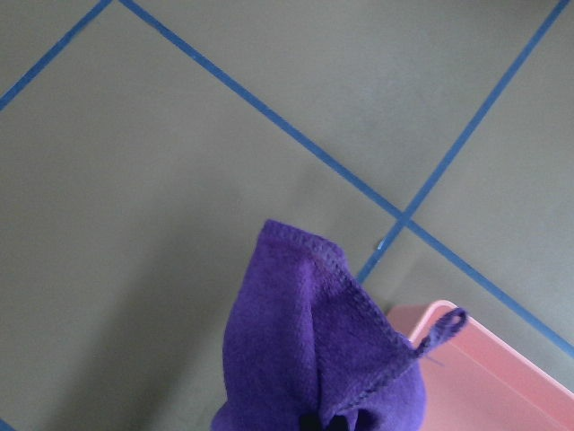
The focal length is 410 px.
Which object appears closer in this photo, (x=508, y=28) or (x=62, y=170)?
(x=62, y=170)

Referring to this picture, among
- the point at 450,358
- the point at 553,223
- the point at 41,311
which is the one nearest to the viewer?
the point at 41,311

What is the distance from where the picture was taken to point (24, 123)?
0.422 metres

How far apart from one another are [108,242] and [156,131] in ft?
0.408

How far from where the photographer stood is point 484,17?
494mm

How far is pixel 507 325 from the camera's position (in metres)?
0.450

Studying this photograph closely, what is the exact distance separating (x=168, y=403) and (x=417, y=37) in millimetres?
479

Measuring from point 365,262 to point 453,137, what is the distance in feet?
0.578

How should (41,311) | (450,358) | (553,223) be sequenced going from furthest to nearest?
(553,223), (450,358), (41,311)

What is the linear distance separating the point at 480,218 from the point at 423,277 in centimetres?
9.4

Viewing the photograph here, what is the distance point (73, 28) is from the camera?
440 mm

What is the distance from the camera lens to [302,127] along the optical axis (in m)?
0.454

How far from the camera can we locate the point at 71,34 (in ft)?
1.440

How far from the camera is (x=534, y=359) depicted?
44.8 cm

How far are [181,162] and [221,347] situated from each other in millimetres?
193

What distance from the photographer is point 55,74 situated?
0.431 metres

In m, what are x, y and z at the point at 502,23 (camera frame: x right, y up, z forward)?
(0.257, 0.228, 0.496)

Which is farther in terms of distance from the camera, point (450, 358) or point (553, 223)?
point (553, 223)

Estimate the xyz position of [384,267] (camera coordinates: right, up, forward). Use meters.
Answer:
(0.103, -0.057, 0.443)

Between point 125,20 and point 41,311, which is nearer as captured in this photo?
point 41,311

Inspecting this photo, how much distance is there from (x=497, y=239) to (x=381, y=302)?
15.1 cm

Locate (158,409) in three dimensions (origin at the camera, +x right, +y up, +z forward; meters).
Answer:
(-0.126, -0.189, 0.401)

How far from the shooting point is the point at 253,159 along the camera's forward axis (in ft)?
1.454
